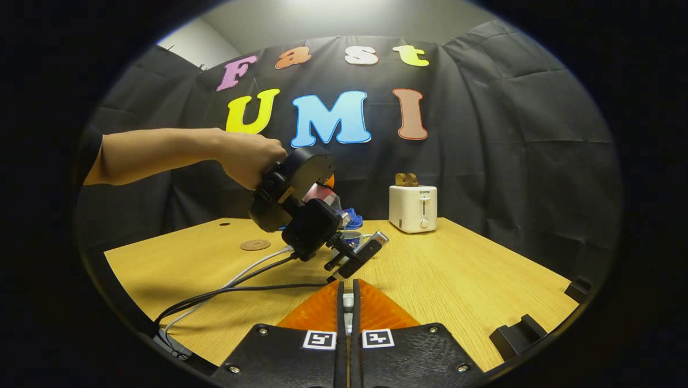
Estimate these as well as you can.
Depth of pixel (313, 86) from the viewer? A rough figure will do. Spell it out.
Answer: Seventy-six centimetres.
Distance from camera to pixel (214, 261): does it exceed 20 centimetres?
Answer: Yes.
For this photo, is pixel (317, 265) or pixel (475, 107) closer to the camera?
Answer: Pixel (317, 265).
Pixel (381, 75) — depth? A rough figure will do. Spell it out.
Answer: Seventy-four centimetres.
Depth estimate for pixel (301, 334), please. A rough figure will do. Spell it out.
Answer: Six centimetres.
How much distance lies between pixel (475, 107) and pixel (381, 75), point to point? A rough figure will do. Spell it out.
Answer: Fifty centimetres.
